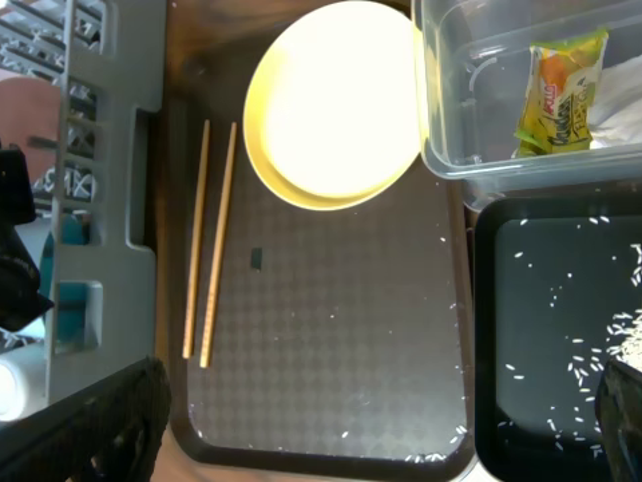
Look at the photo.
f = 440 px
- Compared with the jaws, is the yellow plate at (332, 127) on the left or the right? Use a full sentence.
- Measured against the claw, the yellow plate lies left.
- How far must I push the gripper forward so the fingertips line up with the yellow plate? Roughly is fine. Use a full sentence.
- The fingertips would draw even with the yellow plate after a forward move of 32 centimeters.
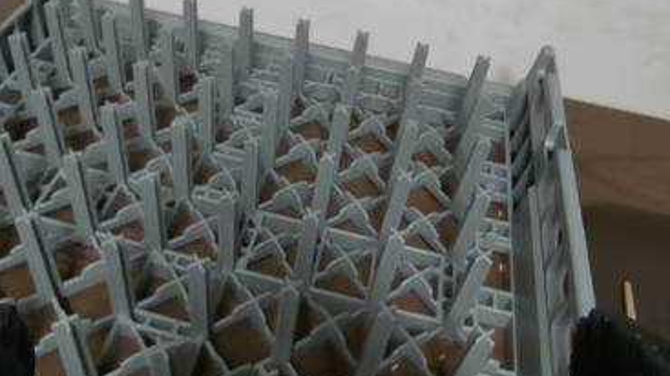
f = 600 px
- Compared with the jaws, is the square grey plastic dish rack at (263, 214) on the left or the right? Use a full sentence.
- Measured against the claw, the square grey plastic dish rack lies left.
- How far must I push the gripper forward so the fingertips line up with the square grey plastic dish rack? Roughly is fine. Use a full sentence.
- The fingertips would draw even with the square grey plastic dish rack after a forward move of 31 centimeters.
